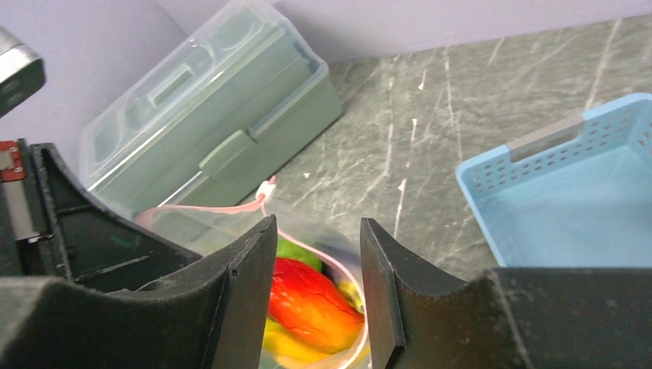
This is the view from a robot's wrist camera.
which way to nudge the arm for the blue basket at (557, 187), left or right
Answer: Right.
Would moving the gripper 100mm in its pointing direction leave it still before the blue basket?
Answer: Yep.
